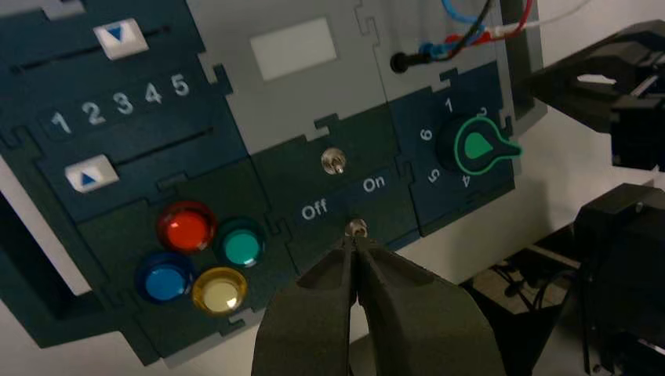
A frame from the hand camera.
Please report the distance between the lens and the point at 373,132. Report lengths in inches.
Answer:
9.2 inches
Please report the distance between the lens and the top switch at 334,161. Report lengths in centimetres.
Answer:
22.7 centimetres
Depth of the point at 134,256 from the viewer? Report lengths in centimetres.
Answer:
19.6 centimetres
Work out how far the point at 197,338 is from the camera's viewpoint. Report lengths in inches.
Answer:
8.7 inches
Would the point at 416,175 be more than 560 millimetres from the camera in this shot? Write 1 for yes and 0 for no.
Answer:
0
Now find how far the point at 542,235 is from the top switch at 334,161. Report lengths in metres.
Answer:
0.360 metres
